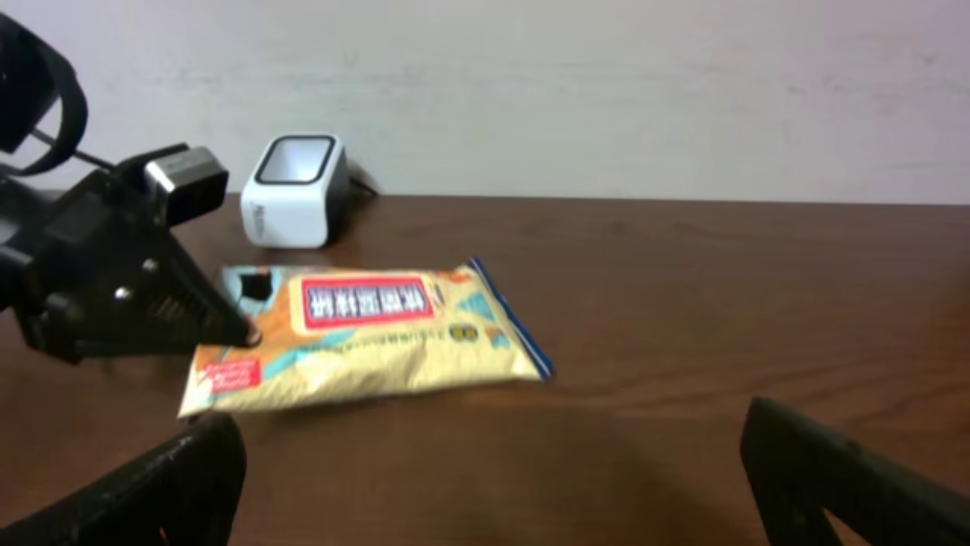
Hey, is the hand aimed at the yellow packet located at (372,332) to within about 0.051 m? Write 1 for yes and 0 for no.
0

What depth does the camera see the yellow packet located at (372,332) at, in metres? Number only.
0.306

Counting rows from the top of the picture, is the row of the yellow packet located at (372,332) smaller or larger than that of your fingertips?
smaller

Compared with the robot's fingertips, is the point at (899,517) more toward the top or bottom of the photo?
bottom

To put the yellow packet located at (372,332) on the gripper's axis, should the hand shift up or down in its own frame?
down

